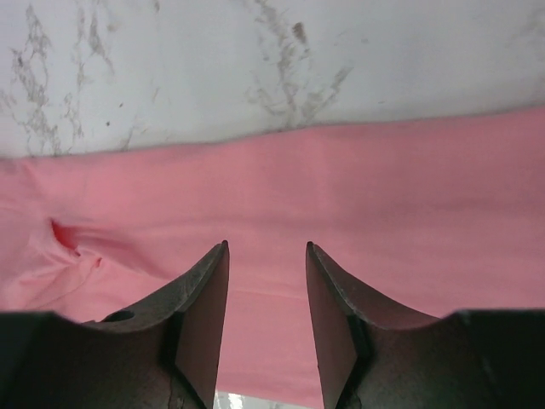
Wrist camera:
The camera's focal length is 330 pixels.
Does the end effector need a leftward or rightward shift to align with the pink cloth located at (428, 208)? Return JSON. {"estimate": "right"}
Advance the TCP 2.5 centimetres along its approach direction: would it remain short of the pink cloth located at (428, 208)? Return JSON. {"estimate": true}
